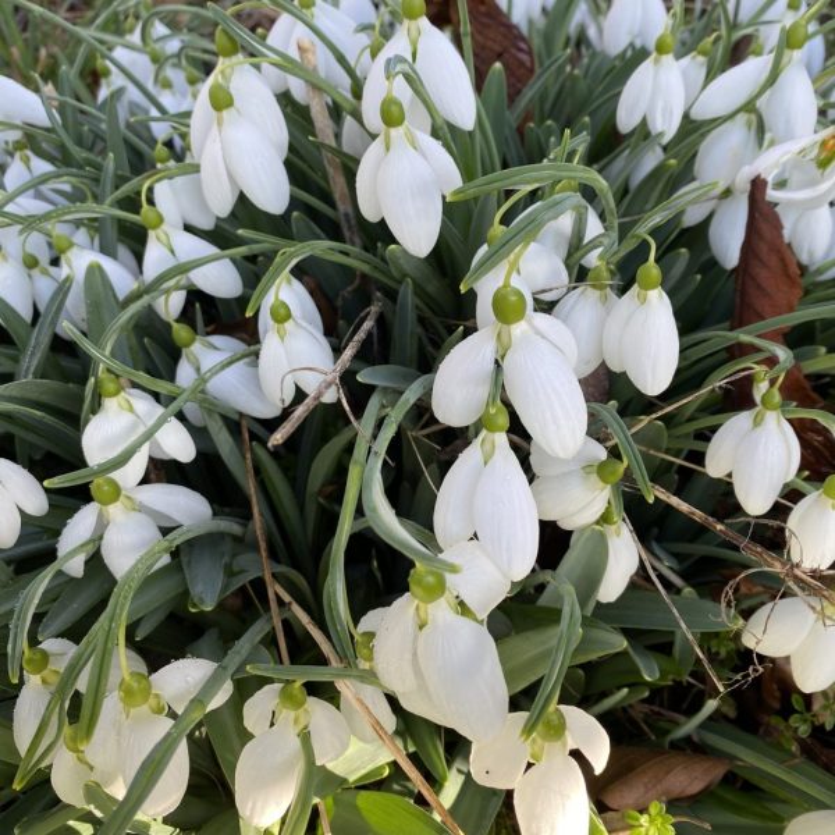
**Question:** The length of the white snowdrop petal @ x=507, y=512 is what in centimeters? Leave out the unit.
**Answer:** 2.5

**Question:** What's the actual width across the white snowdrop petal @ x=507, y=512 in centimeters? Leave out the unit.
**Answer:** 1.1

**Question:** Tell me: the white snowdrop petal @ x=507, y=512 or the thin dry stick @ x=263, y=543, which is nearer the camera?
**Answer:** white snowdrop petal

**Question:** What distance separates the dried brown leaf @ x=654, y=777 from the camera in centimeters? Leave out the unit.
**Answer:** 28.8

